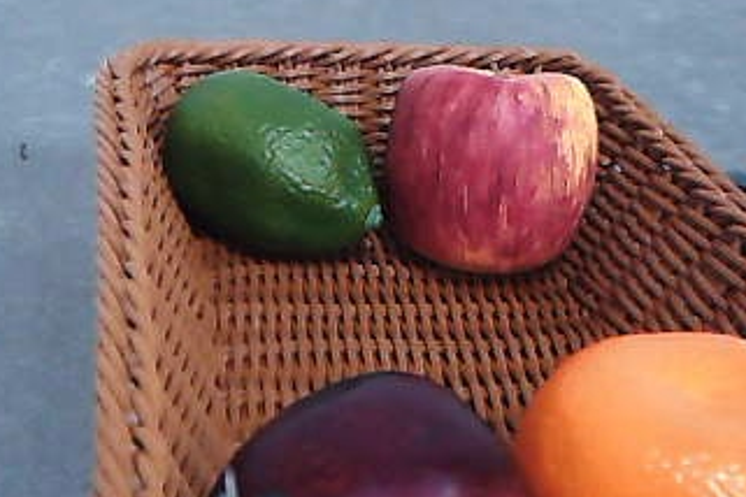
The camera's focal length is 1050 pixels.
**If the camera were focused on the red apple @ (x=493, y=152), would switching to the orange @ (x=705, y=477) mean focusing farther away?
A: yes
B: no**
B

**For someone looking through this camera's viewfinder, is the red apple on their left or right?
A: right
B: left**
A

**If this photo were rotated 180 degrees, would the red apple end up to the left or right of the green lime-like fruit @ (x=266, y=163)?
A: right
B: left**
B

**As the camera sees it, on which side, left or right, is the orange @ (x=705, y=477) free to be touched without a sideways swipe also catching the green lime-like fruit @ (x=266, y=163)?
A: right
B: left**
A

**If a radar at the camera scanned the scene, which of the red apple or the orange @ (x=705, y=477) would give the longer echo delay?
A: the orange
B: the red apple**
B

